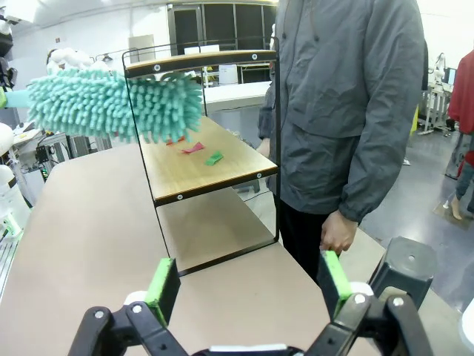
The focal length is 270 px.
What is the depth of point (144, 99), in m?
0.328
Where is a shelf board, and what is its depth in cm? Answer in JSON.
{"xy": [180, 176], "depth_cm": 42.8}
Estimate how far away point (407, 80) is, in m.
0.364
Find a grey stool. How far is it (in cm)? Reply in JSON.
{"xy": [407, 266], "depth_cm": 91.0}
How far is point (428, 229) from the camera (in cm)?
160.2
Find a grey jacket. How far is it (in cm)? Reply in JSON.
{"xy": [351, 53], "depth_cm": 41.9}
